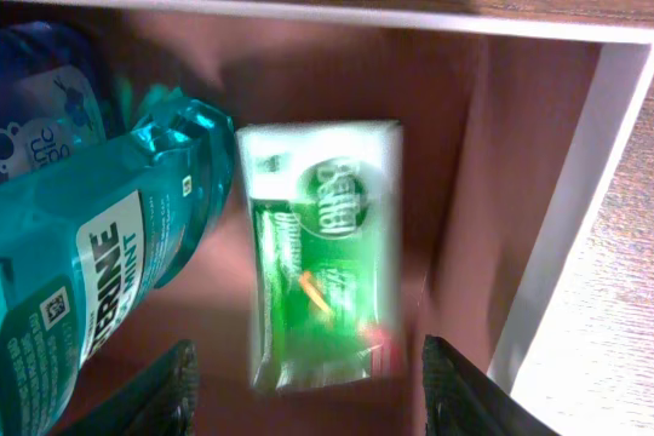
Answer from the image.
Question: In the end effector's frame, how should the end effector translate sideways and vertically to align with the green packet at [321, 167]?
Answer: right by 0.007 meters, up by 0.031 meters

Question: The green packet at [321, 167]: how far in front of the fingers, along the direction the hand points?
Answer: 0.057 meters

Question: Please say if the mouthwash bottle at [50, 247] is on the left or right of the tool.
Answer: left

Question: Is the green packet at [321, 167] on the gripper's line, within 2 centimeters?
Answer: no

